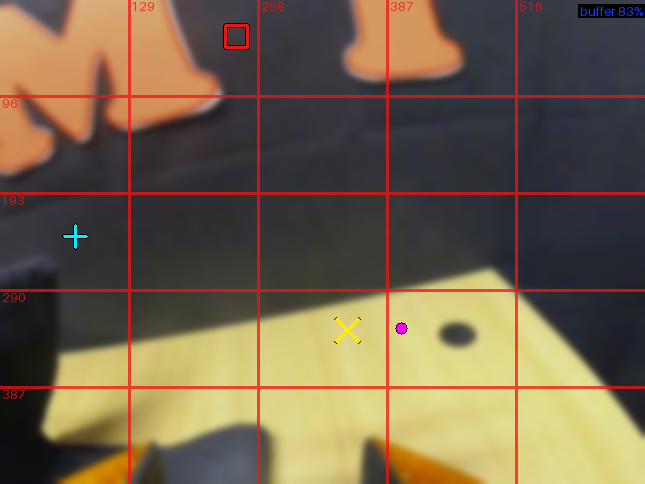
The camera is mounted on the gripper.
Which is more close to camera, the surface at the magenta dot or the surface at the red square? the surface at the red square
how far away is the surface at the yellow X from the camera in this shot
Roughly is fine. 579 mm
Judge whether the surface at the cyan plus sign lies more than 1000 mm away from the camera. no
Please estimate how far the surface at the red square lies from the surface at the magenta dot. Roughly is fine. 504 mm
